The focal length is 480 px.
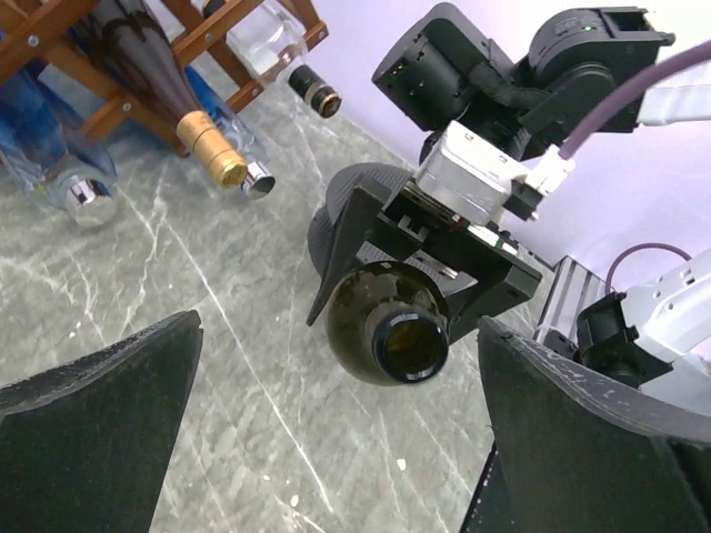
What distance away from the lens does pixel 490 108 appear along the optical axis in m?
0.324

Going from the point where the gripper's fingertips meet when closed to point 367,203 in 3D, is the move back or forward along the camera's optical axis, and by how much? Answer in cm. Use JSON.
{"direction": "forward", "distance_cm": 13.2}

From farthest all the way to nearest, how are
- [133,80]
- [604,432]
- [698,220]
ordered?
1. [698,220]
2. [133,80]
3. [604,432]

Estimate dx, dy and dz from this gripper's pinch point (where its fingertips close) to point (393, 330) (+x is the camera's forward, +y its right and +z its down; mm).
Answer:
(25, 19, 5)

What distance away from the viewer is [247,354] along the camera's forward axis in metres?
0.444

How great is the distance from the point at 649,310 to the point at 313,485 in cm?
33.5

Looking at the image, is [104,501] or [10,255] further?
[10,255]

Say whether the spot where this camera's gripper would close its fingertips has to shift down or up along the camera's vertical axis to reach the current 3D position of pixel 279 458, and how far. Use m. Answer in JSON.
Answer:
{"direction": "down", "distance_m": 0.141}

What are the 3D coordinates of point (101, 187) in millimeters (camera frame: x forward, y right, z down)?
(397, -211, -66)

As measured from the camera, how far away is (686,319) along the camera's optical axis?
0.409m

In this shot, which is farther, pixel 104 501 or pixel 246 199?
pixel 246 199

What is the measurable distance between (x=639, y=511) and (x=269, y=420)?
1.249 ft

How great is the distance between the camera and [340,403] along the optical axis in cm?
45.0

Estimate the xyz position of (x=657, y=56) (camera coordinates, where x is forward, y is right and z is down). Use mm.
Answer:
(268, 170, -119)

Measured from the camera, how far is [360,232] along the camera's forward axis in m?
0.298

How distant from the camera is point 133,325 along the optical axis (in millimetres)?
419

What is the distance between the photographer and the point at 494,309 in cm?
30.1

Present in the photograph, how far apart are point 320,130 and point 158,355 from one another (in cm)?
65.1

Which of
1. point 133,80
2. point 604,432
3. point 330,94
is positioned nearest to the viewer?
point 604,432

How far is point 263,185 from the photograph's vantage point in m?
0.493

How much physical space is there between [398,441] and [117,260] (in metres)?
0.316

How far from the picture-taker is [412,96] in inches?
12.53

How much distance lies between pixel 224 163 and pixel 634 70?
0.282 m

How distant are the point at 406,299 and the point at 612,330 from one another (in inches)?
11.60

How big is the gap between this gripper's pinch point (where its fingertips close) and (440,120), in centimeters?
22.0

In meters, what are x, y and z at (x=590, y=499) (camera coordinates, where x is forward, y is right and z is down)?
(0.077, 0.038, 0.038)

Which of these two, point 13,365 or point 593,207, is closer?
point 13,365
